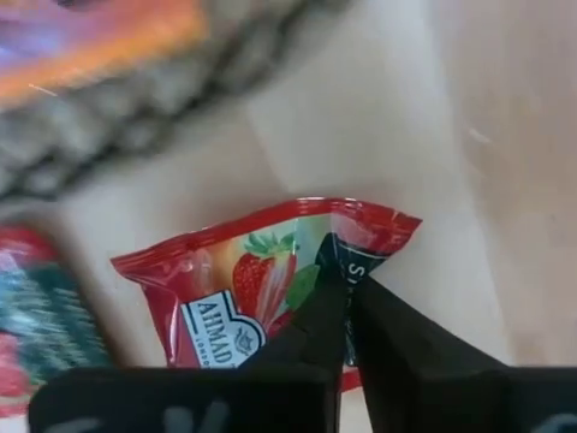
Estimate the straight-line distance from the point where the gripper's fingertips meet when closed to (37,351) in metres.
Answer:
0.086

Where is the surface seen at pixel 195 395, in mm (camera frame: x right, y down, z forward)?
(-9, 17, 37)

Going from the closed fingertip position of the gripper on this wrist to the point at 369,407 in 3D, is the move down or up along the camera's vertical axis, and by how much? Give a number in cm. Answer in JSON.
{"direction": "down", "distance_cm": 2.3}

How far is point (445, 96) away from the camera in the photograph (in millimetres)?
80

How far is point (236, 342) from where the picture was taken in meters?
0.101

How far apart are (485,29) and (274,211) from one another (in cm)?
5.7

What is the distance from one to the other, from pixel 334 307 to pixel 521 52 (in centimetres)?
6.4

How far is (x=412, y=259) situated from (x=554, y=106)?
4.5 cm

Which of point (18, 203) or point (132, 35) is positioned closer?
point (132, 35)

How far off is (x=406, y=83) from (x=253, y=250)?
5.0 centimetres

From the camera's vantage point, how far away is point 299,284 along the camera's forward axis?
0.312 ft

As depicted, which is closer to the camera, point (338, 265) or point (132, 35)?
point (132, 35)

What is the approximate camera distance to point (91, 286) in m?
0.104

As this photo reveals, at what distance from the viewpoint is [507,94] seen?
7.9cm

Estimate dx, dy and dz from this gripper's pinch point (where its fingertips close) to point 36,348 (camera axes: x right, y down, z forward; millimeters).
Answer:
(-85, 17, 1)

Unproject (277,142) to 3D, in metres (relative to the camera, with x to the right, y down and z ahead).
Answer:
(-0.002, -0.016, 0.086)

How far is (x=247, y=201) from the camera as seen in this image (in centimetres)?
9.1

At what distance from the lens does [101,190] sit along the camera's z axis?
91 mm

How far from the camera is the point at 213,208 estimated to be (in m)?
0.093

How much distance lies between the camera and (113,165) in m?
0.087

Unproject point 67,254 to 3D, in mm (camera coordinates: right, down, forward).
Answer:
(-55, 9, 100)

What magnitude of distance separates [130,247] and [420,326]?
0.070 m

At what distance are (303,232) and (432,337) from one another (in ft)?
0.120

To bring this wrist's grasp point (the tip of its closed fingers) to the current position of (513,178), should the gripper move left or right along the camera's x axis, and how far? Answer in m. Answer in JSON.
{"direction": "right", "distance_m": 0.035}
